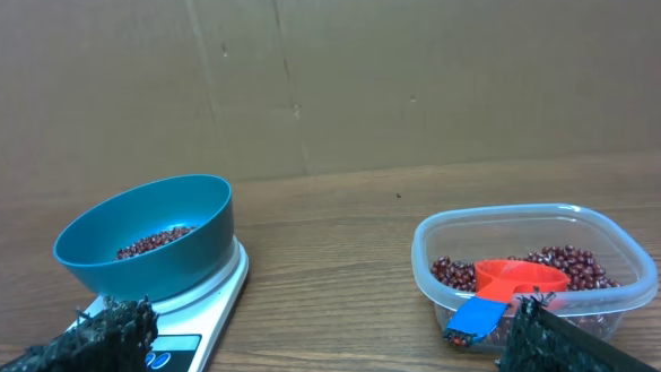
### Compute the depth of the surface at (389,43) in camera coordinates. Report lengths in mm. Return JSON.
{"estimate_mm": 542}

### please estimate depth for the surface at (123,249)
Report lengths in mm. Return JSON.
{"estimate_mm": 413}

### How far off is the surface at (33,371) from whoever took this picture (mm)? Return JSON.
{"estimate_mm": 59}

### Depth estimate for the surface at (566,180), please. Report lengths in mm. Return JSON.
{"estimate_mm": 497}

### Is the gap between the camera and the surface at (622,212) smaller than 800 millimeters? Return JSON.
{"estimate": true}

